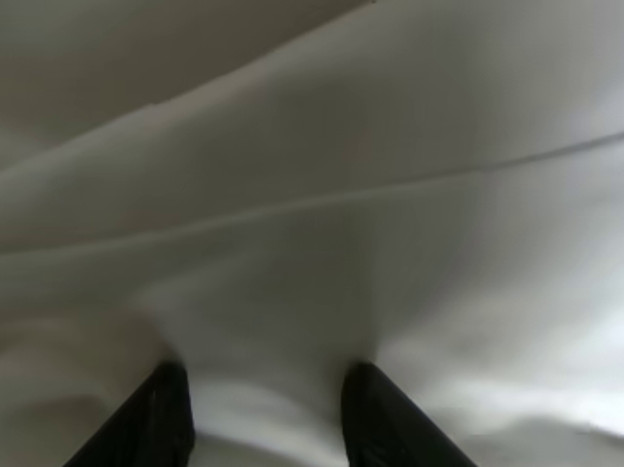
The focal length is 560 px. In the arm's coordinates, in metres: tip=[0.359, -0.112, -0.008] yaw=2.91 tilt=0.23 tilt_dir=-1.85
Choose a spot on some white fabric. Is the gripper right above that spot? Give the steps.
White fabric: at (275, 133)
Going straight down, the gripper lands at: (261, 383)
Gap right in the image ≈ 0.002 m
Gap up in the image ≈ 0.045 m
Image right, in the arm's axes = (cos(yaw), sin(yaw)) = (cos(2.91), sin(2.91)) = (-0.973, 0.230)
Image up, in the arm's axes = (-sin(yaw), cos(yaw)) = (-0.230, -0.973)
Move = gap right × image right + gap up × image up = 0.002 × (-0.973, 0.230) + 0.045 × (-0.230, -0.973) = (-0.012, -0.043) m
New position = tip + move = (0.359, -0.112) + (-0.012, -0.043) = (0.347, -0.155) m
Length of the move = √((-0.012)² + (-0.043)²) = 0.045 m
Lined up (within 0.02 m)? 0.045 ≥ 0.02, so no
